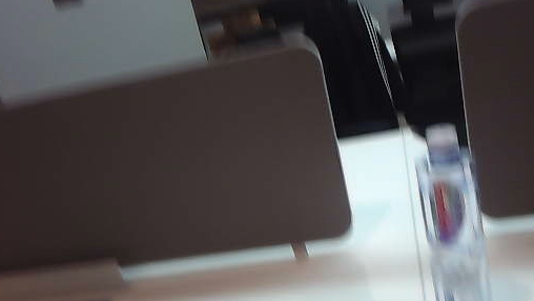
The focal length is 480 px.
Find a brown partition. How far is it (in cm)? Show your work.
Location: (160, 162)
Edge pixels: (138, 80), (162, 259)
Size in the image = √((162 − 138)² + (259 − 80)²) = 181 px
Actual size ≈ 32.2 cm
Distance = focal length × actual size ÷ size in the image = 480 × 32.2 ÷ 181 = 85.4 cm
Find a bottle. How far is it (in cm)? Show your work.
Location: (455, 237)
Edge pixels: (427, 238), (482, 230)
Size in the image = √((482 − 427)² + (238 − 230)²) = 56 px
Actual size ≈ 5.9 cm
Distance = focal length × actual size ÷ size in the image = 480 × 5.9 ÷ 56 = 50.6 cm
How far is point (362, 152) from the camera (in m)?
1.379
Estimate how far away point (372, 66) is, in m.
2.805
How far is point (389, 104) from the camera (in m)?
2.854
